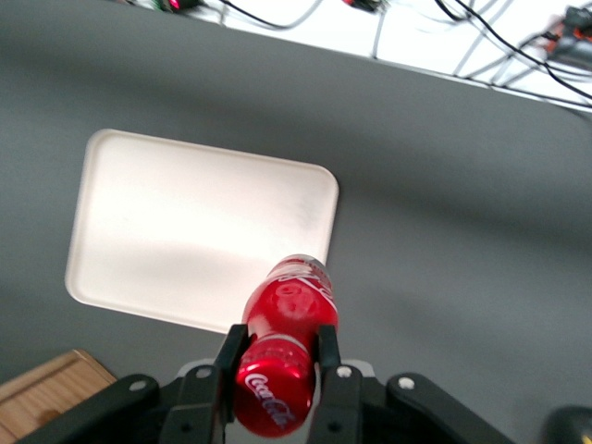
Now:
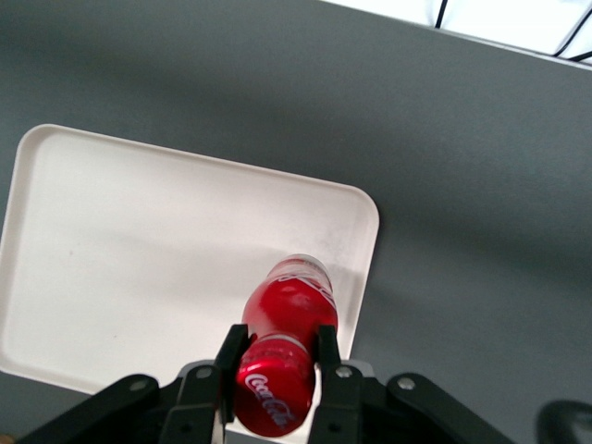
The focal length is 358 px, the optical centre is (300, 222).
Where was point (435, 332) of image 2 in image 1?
[378, 264]
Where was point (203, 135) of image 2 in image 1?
[216, 134]
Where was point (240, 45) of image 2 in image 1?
[240, 72]
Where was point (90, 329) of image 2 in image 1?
[139, 271]
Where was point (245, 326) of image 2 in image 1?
on the gripper
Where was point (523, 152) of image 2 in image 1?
[433, 139]
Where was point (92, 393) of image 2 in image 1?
[142, 316]
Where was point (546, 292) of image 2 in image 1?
[452, 234]
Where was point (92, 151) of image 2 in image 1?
[139, 147]
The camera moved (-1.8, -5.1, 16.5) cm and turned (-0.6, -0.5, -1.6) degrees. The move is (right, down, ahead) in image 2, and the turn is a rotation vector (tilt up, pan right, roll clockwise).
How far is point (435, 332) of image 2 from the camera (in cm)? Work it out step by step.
In image 1: (378, 264)
Lens distortion: small
Corrected for the turn = (378, 264) rotated by (0.6, 0.5, 1.6) degrees = (380, 262)
Disparity in y = 262 - 332 = -70 px
Pixels from centre = 262 - 222 = 40 px
Depth = (focal length * move down - pixels from centre * move ahead) / disparity = (358 * (-5.1) - 40 * 16.5) / (-70) = (-1825.8 - 660) / (-70) = -2485.8 / (-70) = 35.5 cm
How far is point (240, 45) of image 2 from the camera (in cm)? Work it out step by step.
In image 1: (240, 72)
Lens distortion: small
Corrected for the turn = (240, 72) rotated by (0.6, 0.5, 1.6) degrees = (247, 66)
Disparity in y = 66 - 45 = 21 px
Pixels from centre = 66 - 222 = -156 px
Depth = (focal length * move down - pixels from centre * move ahead) / disparity = (358 * (-5.1) - (-156) * 16.5) / 21 = (-1825.8 - (-2574)) / 21 = 748.2 / 21 = 35.6 cm
